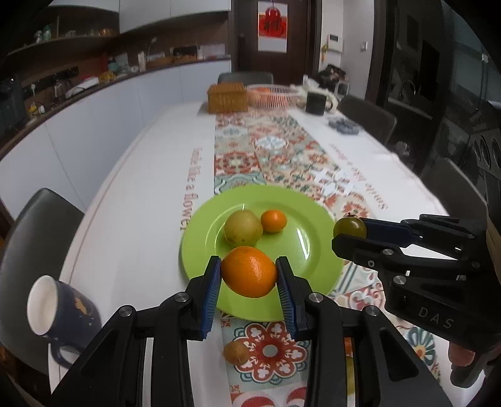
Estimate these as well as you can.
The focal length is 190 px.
[request] Which of the two, the basket at (265, 96) or the green plate, is further from the camera?
[reply] basket
[request] Which would the camera see as farther away: the wicker box or the orange at (249, 273)?
[reply] wicker box
[request] Check whether the width of the orange at (249, 273) is under 3 inches. Answer yes or no.
[reply] Yes
